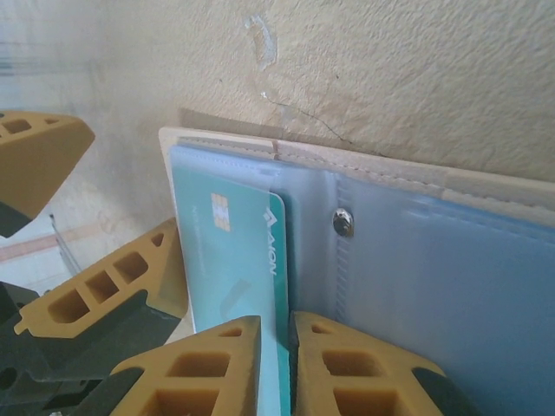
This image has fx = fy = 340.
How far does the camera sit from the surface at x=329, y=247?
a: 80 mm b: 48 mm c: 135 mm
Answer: a
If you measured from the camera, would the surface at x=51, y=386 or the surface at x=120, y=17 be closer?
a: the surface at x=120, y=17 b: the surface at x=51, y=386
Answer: b
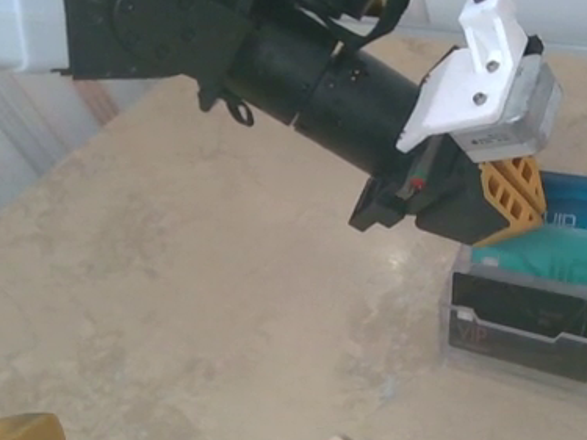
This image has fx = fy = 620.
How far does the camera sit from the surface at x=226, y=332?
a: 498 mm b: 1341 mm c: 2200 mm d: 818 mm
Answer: a
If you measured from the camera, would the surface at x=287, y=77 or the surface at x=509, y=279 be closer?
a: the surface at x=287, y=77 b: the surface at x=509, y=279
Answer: a
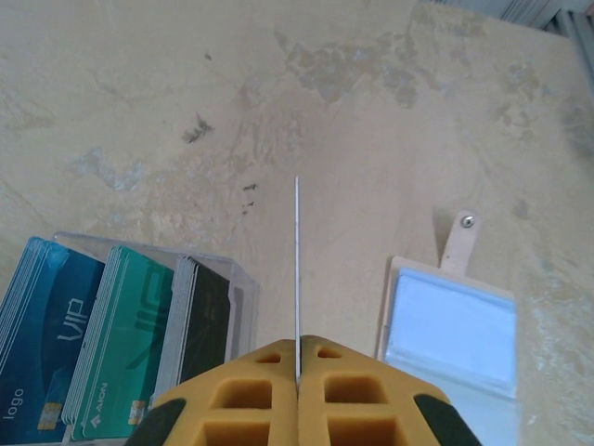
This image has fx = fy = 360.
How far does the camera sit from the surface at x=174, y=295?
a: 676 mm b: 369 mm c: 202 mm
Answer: c
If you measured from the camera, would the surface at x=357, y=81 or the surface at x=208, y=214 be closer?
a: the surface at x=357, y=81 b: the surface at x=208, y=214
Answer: b
